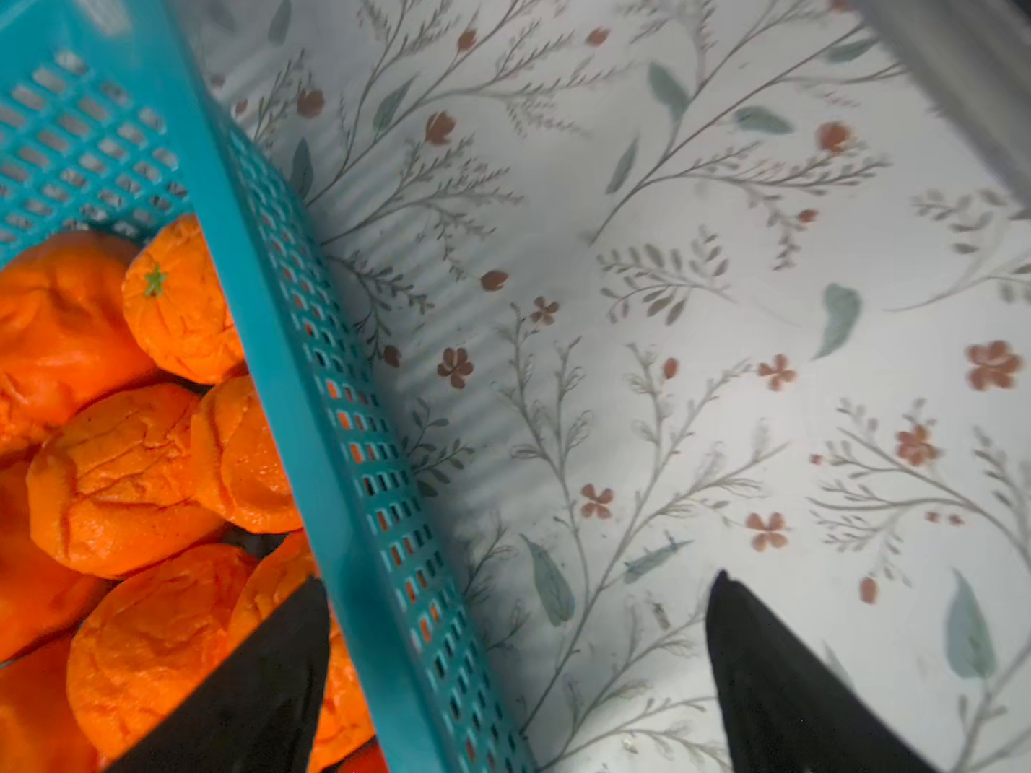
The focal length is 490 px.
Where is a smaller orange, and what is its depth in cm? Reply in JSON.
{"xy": [241, 479], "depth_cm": 16.0}
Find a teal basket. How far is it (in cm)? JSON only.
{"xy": [44, 121], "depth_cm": 19.0}
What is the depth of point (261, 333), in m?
0.116
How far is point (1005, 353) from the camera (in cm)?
16.8
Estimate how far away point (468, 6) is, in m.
0.230
